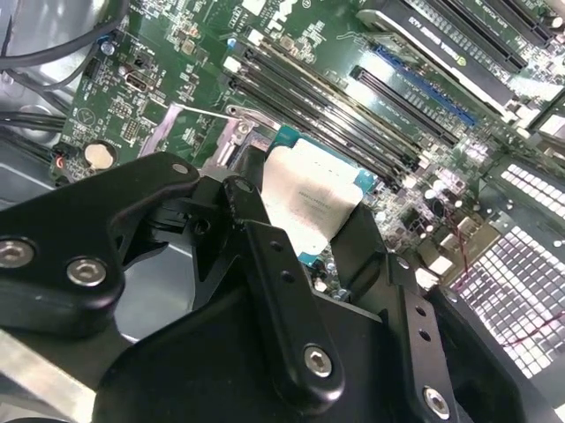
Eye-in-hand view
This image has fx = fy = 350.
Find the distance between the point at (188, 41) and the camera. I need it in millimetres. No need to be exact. 223 millimetres
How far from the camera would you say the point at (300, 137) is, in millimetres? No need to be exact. 134 millimetres
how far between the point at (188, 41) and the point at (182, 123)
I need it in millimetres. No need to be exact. 55 millimetres
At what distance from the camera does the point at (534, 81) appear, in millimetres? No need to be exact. 241 millimetres
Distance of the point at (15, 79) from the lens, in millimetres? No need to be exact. 245 millimetres
